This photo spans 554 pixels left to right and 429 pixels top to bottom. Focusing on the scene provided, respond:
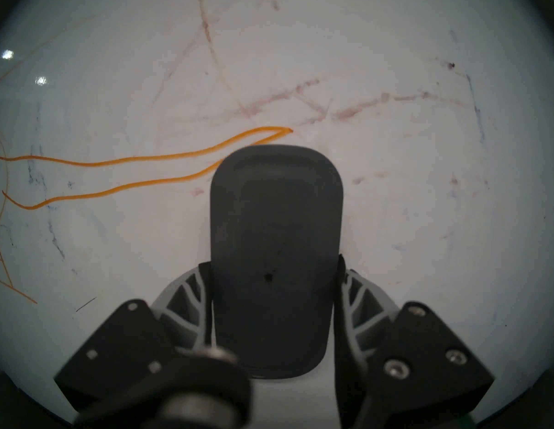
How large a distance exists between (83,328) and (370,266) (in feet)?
0.659

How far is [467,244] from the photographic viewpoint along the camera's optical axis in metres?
0.132

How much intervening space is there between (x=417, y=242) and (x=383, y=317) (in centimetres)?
7.5

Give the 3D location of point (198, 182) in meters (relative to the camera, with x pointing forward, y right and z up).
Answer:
(0.115, -0.042, 0.017)

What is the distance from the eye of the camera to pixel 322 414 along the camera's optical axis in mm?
162

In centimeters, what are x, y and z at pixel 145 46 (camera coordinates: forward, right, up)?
(9.7, -6.9, 8.7)

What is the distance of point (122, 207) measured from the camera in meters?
0.116

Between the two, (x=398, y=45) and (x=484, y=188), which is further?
(x=484, y=188)

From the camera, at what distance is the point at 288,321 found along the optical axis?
10.6cm

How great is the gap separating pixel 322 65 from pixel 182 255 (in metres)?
0.126

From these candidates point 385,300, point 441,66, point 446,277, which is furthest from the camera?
point 446,277

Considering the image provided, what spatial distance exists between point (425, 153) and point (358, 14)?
8.4cm

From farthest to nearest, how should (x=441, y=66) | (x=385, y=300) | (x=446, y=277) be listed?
(x=446, y=277) → (x=441, y=66) → (x=385, y=300)

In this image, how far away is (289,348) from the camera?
11.0cm

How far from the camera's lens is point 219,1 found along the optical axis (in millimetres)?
94

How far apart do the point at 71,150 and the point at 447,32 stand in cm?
23.1

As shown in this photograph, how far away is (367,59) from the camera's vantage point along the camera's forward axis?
0.344 feet

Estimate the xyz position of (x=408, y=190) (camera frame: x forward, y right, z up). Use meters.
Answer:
(0.122, 0.075, 0.013)

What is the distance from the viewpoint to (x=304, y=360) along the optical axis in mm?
112

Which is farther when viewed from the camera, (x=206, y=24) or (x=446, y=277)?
(x=446, y=277)

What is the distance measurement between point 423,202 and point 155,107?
0.514ft

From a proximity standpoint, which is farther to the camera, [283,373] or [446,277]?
[446,277]

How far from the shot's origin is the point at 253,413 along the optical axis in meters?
0.157
